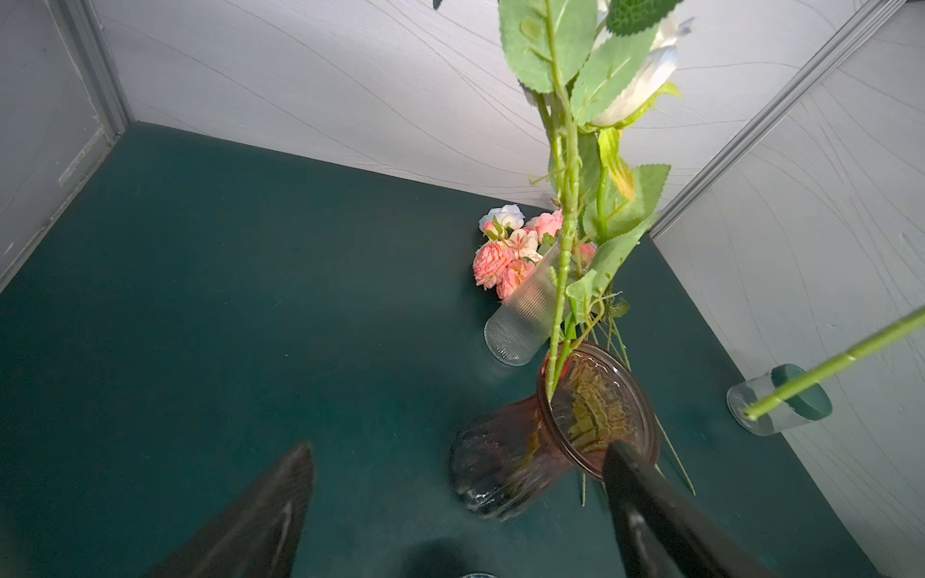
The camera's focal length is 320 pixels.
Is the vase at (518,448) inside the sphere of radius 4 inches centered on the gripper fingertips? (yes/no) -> no
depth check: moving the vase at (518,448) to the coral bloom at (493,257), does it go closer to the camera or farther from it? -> farther
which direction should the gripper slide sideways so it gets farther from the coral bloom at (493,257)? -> left
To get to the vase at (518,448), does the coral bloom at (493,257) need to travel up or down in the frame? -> down
